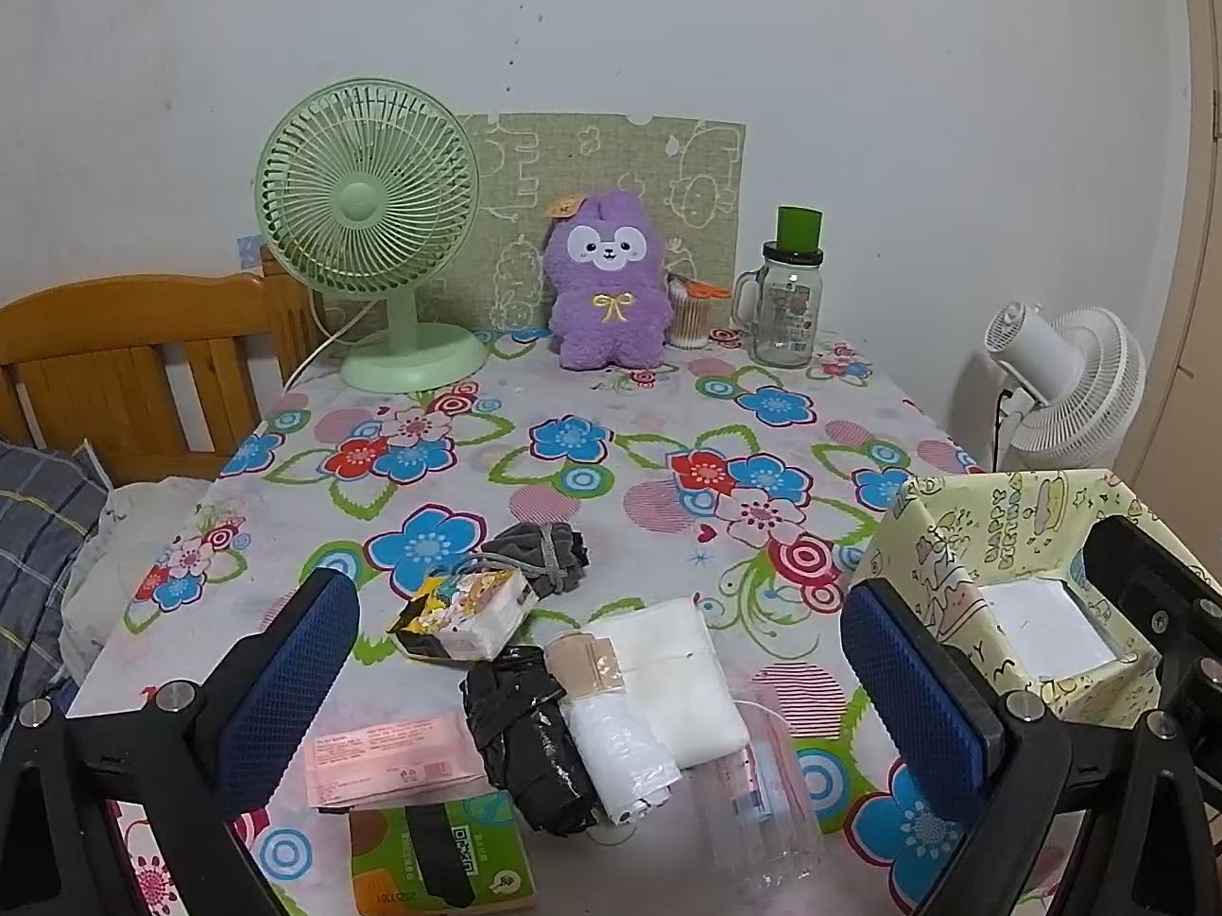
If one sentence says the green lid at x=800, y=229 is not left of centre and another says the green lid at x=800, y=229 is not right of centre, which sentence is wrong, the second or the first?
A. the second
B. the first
A
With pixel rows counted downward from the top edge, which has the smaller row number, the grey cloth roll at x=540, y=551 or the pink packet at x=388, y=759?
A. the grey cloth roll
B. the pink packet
A
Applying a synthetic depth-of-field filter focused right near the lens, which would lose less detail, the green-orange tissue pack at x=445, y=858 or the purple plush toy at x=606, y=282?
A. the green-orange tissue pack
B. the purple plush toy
A
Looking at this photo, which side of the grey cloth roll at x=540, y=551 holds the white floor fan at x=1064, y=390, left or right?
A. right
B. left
A
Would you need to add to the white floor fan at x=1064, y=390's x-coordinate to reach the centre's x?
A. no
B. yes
A
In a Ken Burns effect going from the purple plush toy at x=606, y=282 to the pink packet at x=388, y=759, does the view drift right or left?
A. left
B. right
A
